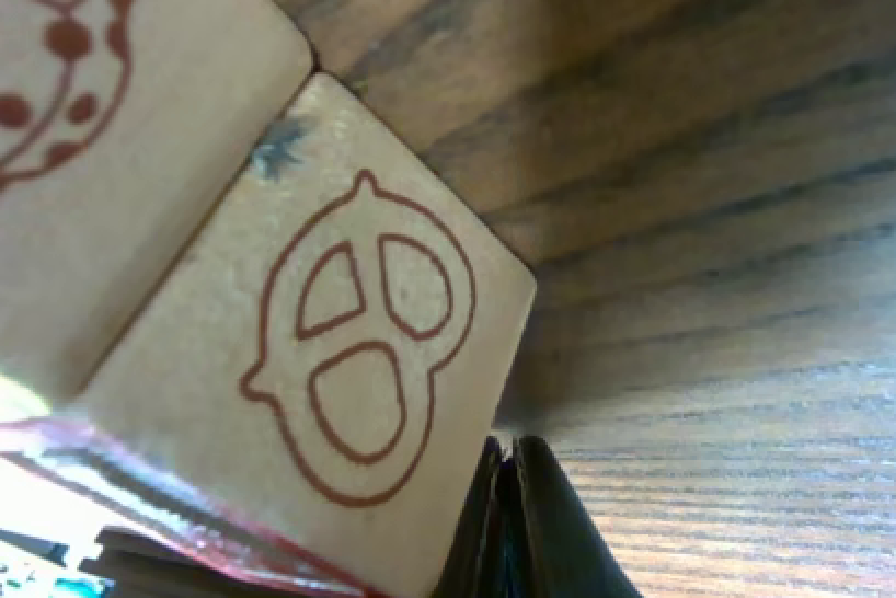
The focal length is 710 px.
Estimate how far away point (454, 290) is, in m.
0.063
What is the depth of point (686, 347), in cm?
7.1
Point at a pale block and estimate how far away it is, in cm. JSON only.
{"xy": [296, 386], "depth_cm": 5.1}
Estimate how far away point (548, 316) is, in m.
0.075
